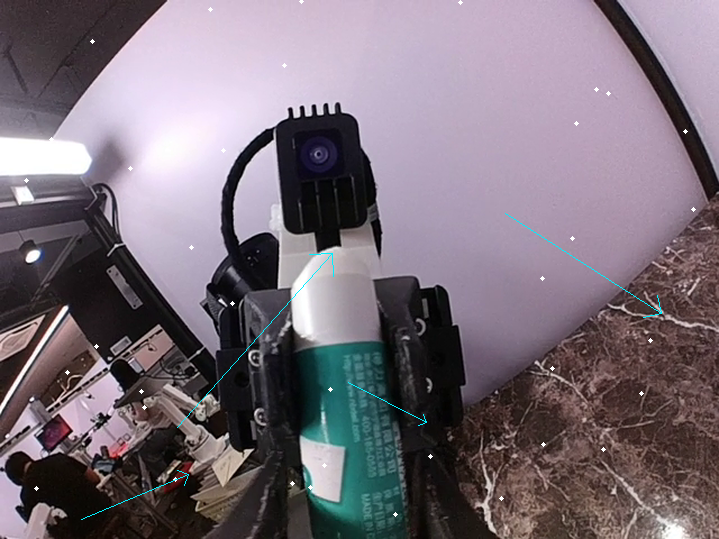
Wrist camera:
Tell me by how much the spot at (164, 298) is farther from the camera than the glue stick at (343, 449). About 0.591 metres
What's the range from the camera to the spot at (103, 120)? About 0.602 metres
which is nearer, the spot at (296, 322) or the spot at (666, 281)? The spot at (296, 322)
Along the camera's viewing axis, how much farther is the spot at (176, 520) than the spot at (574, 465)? About 2.340 metres
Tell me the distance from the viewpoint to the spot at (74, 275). About 0.690 metres
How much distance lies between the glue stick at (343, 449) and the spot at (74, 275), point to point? About 0.856 metres
